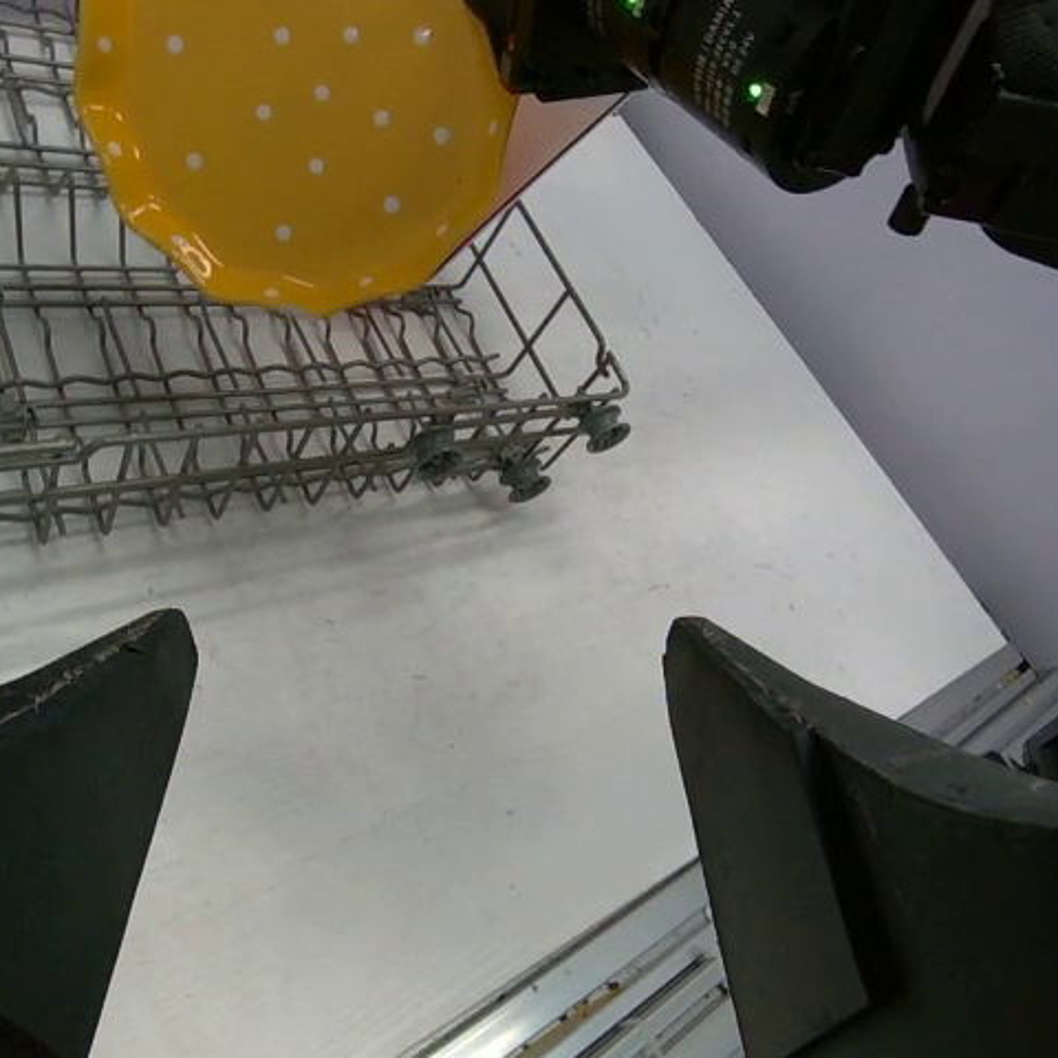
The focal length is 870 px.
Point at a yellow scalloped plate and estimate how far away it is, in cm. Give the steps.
Location: (303, 148)
Endpoints: (100, 157), (503, 157)
Apparent span = 503 - 100 = 403 px
Physical span ~ 18.2 cm
Depth = focal length * physical span / apparent span = 870 * 18.2 / 403 = 39.3 cm
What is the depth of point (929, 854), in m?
0.07
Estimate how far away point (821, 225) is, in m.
0.84
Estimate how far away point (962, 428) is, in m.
0.79
